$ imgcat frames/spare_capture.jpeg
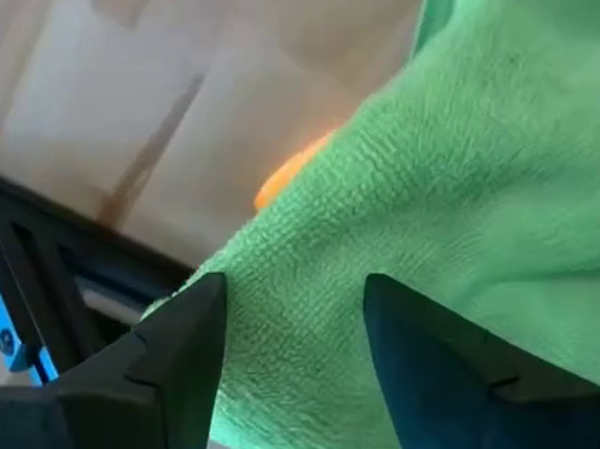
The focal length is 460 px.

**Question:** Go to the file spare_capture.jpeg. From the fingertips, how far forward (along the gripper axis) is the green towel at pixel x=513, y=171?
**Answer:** 0.02 meters

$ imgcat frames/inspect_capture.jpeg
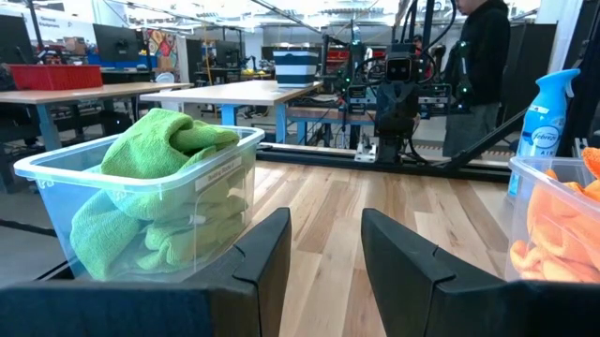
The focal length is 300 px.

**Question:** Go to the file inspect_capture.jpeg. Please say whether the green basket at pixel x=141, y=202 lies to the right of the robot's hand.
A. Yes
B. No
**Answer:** B

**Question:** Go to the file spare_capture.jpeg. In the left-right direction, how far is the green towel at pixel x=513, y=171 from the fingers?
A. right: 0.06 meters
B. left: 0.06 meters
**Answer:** A

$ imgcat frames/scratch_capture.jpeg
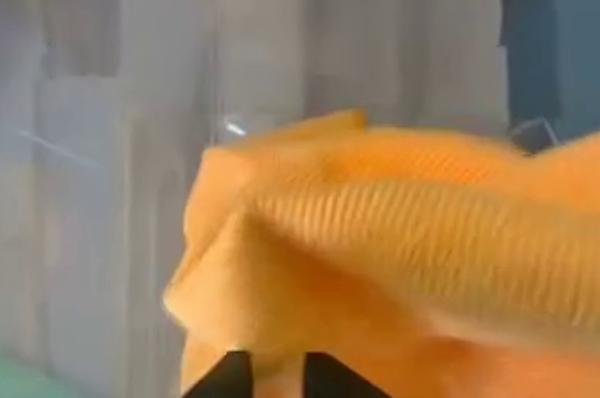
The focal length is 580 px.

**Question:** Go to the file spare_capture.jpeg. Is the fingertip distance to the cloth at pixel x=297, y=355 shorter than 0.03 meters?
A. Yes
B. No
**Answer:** A

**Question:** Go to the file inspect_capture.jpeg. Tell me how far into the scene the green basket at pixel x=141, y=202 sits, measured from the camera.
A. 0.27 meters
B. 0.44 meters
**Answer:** A

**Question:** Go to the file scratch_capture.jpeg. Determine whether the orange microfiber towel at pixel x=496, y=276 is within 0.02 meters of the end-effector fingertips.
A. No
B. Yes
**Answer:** A

